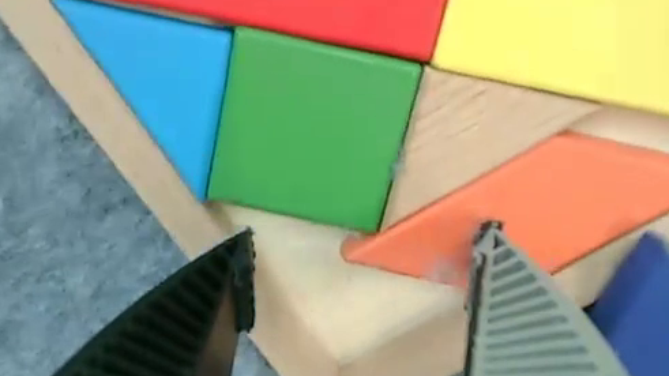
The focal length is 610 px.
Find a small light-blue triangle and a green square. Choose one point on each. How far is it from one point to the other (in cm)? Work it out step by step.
Small light-blue triangle: pixel (166, 64), depth ≈ 11.6 cm
Green square: pixel (314, 119), depth ≈ 11.7 cm
Gap in the image plane ≈ 3.0 cm
Depth gap = 11.7 - 11.6 = 0.1 cm
Total distance = √(gap in the image plane² + depth gap²) = √(3.0² + 0.1²) = 3.0 cm
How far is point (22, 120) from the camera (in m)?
0.131
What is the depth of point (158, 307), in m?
0.102
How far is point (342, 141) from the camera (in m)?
0.118
